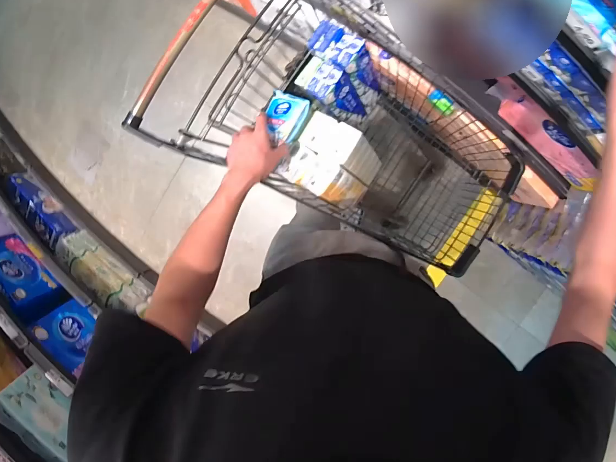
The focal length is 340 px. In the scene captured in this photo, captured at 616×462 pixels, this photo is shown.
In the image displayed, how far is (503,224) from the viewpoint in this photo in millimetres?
1249

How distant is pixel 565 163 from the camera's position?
2.407 ft

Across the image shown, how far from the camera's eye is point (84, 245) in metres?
1.28

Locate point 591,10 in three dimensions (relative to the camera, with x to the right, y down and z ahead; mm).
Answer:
(391, -301, 262)

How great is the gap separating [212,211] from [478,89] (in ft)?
2.68

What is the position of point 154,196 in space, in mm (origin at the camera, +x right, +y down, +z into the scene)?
(-710, -152, 1444)

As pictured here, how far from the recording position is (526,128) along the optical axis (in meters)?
0.77

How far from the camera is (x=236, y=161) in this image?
51.1 cm

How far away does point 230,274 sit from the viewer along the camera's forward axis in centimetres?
143.7

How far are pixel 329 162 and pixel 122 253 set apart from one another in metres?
1.24

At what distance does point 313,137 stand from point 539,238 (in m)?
0.82

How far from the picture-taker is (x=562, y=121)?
53.3cm

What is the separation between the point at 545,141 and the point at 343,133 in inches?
23.19

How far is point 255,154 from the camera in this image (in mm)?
505

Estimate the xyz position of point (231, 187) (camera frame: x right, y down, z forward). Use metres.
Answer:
(-0.113, -0.062, 0.482)

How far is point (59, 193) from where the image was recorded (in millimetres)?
1439
